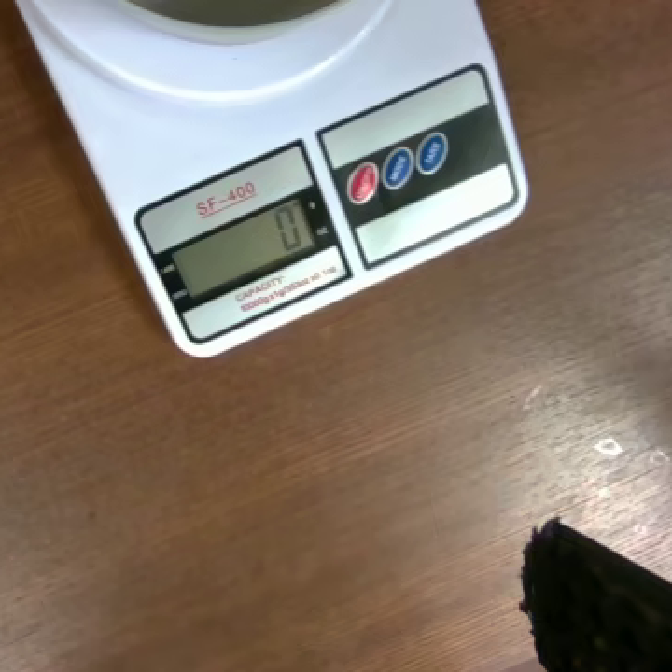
Q1. Does the TCP fall short of the scale at <295, 127> after 30 centimetres along its heading? Yes or no?
A1. no

Q2. Could you work out the full three-part move from my fingertips to the red button at <366, 176>?
A2. right: 4.4 centimetres, up: 2.6 centimetres, forward: 16.2 centimetres

Q3. What lateral and vertical jog brings the TCP onto the line toward the scale at <295, 127>?
A3. right: 1.6 centimetres, up: 4.3 centimetres

